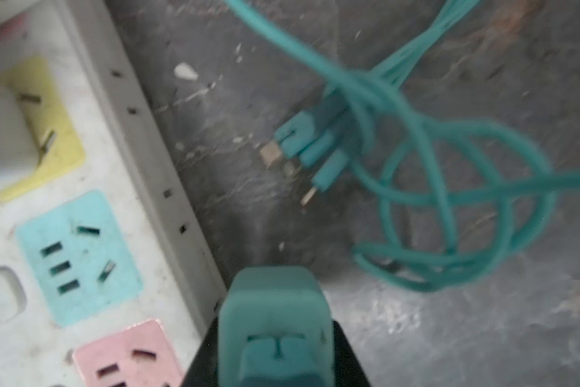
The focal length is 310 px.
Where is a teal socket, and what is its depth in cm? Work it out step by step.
Pixel: (78, 258)
Edge pixels: (55, 208), (103, 309)
Apparent size = √((103 - 55)² + (309 - 208)²) = 112 px
Real size ≈ 3.2 cm
Distance from the camera = focal length · real size / apparent size = 310 · 3.2 / 112 = 8.9 cm
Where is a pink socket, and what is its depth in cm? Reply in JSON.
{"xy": [127, 374], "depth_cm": 9.7}
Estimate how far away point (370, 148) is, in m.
0.12
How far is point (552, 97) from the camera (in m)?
0.11
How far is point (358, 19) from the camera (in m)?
0.11
